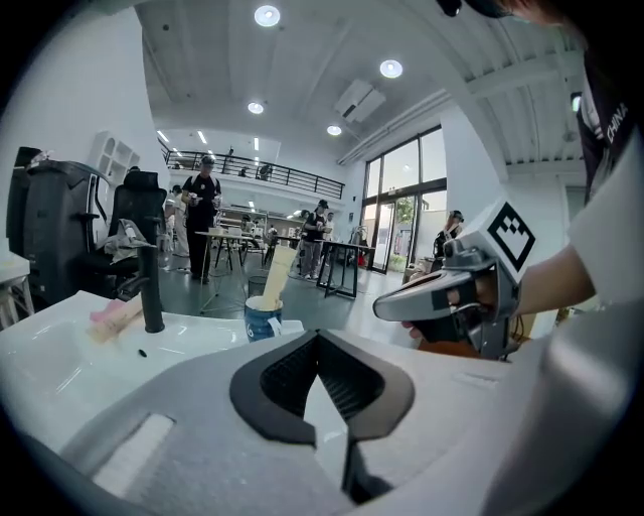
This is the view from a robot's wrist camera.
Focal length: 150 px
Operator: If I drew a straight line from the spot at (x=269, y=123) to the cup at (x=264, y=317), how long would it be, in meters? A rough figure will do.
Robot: 7.1 metres
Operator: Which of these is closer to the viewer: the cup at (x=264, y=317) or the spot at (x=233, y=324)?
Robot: the cup at (x=264, y=317)
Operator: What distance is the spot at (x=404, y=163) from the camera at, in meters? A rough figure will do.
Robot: 4.0 metres
